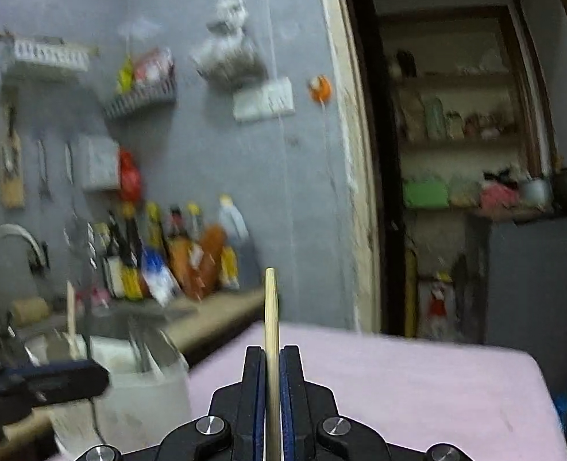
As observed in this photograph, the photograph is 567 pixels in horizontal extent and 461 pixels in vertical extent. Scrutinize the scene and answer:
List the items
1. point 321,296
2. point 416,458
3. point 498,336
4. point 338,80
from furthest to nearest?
1. point 498,336
2. point 321,296
3. point 338,80
4. point 416,458

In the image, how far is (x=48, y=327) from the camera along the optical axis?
0.701 m

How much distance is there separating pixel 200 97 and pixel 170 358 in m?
0.914

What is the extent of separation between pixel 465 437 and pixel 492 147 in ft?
6.490

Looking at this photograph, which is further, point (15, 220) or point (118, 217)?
point (118, 217)

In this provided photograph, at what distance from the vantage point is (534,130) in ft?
5.041

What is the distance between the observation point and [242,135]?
37.20 inches

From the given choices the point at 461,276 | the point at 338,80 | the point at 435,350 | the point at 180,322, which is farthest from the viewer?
the point at 461,276

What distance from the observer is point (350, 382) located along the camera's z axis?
16.04 inches

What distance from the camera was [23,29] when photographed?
0.719 meters

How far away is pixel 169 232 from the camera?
1034mm

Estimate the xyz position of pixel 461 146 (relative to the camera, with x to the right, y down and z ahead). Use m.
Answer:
(1.053, -0.515, 1.877)

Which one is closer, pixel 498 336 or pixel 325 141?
pixel 325 141

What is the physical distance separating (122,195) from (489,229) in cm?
120.8

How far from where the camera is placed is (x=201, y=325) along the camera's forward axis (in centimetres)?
68.5

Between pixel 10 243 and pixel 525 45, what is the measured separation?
2.462m

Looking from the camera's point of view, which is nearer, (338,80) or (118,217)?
(338,80)

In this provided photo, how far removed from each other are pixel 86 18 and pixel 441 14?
1.888m

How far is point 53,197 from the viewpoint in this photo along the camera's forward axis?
86.7 centimetres

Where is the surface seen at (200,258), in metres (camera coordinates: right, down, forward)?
(-0.212, 0.071, 0.884)

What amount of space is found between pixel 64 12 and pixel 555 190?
182.2 centimetres

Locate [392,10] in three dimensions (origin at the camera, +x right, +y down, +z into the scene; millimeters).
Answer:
(676, -1372, 1803)

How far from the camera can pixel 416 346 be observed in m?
0.480
